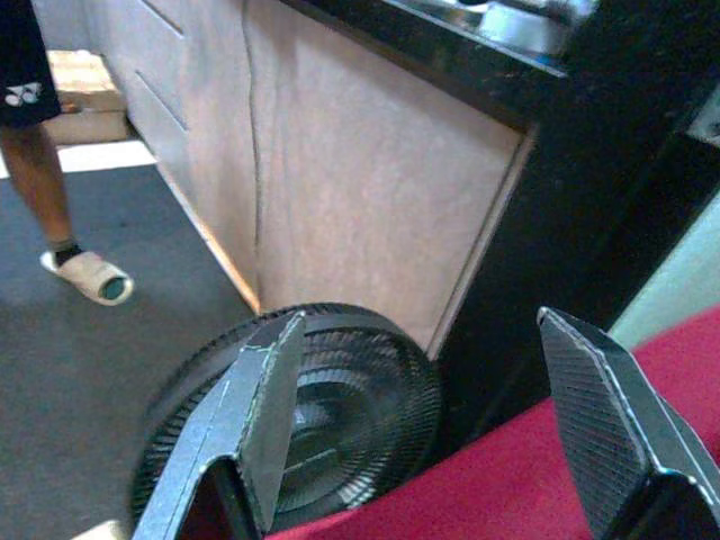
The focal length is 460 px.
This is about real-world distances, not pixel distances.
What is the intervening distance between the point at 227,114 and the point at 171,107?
0.36 m

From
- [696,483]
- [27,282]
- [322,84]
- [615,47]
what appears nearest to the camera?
[696,483]

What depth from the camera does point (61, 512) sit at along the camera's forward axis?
2.482 ft

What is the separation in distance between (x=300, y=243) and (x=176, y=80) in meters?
0.61

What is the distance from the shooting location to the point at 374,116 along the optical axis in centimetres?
60.2

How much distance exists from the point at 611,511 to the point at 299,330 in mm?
67

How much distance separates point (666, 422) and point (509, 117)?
1.363ft

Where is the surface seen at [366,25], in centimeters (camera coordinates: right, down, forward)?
(0.2, -29.1, 54.8)

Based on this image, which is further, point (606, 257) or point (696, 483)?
point (606, 257)

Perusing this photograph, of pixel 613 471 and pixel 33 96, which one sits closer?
pixel 613 471

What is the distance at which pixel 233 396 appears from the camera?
0.256ft

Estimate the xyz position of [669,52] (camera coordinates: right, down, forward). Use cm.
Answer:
(20.8, -14.7, 31.1)

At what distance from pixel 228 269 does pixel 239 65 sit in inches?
21.10

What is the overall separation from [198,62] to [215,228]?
408 millimetres

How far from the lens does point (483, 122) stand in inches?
18.41

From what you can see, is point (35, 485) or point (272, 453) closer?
point (272, 453)

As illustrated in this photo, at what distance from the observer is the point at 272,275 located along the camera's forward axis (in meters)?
1.01

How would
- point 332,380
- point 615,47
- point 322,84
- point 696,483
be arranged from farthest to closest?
1. point 322,84
2. point 332,380
3. point 615,47
4. point 696,483

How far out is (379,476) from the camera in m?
0.52

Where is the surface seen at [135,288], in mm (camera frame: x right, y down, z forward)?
(-560, 50, 1121)

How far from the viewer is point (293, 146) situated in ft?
2.62

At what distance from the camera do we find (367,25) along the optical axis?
0.55 m

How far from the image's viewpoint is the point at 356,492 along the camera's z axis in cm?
51.2
